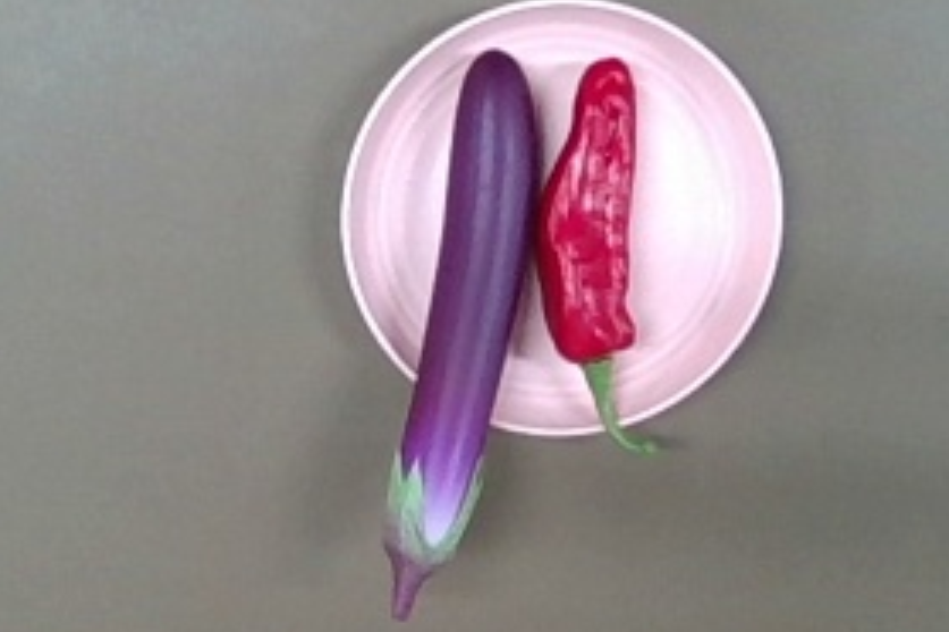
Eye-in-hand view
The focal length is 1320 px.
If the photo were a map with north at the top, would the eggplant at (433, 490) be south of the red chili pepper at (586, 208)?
Yes
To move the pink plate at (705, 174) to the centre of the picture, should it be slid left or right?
Left
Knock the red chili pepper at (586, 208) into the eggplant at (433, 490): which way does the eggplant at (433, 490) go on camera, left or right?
Left
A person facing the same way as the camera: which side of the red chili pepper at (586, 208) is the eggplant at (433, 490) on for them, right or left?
Left
